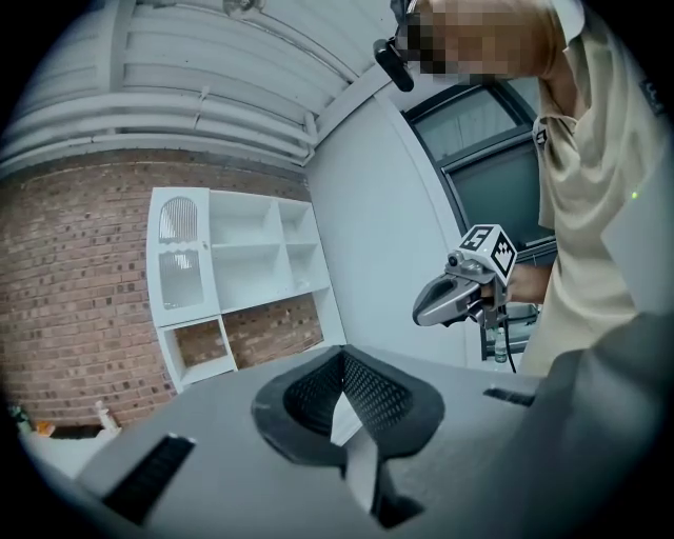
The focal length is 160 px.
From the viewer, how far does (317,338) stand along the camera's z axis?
4.318ft

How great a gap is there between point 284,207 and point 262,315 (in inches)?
31.42

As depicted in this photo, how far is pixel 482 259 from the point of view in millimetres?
184

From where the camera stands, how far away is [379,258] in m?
1.194

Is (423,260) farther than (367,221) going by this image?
No

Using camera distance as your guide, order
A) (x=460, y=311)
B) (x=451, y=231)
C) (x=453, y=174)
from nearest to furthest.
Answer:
(x=460, y=311) < (x=451, y=231) < (x=453, y=174)

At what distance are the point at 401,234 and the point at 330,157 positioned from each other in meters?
1.089

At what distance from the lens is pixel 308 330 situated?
4.194 ft

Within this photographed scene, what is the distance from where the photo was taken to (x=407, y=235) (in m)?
1.036

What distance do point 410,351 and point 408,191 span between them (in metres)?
1.177

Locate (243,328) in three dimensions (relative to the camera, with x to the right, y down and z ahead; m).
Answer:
(-0.636, 0.409, 0.937)

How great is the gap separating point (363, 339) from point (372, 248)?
0.811 m

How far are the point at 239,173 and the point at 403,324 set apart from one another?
1.872 m

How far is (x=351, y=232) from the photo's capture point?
4.417 feet

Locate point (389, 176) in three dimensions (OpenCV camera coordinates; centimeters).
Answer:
(37.6, -68.7, 106.2)

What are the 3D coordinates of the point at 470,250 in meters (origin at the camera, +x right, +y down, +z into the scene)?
(0.212, -0.029, 0.212)

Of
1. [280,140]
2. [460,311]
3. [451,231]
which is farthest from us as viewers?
[280,140]

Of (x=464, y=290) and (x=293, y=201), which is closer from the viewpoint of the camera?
(x=464, y=290)

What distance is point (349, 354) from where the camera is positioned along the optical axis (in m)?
0.098

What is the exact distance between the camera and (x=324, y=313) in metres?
1.218

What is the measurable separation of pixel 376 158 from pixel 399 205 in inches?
17.97

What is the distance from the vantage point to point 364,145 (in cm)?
115.0
